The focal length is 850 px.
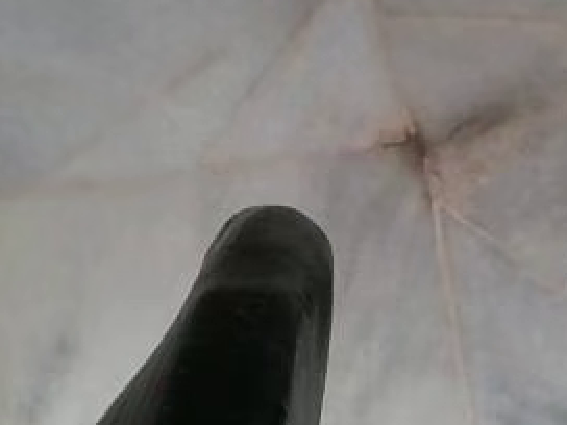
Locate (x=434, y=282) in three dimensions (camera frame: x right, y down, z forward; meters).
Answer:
(0.113, 0.052, 0.624)

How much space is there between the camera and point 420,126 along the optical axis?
61.4cm

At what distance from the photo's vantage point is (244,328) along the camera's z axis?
0.072 meters

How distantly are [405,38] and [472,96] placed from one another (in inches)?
2.54

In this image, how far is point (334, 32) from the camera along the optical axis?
0.621 metres

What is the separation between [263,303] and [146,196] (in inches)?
23.67

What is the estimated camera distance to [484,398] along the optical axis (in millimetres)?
626

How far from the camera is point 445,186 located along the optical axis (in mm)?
615

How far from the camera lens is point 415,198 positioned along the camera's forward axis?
621 mm

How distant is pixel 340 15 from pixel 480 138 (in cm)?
13.6

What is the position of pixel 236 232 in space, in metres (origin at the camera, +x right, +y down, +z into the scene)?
(-0.005, 0.002, 0.095)

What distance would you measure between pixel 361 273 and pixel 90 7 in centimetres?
28.6

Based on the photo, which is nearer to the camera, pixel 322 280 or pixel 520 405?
pixel 322 280

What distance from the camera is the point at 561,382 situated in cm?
61.1

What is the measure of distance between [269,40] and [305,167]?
9.7cm

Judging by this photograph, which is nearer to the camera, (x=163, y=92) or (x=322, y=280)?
(x=322, y=280)

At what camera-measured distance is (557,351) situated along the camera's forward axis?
609 millimetres

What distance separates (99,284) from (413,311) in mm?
247

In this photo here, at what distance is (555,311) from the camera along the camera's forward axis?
60.6 centimetres

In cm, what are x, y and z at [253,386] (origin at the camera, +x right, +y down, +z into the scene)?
(-0.2, 1.3, 6.7)
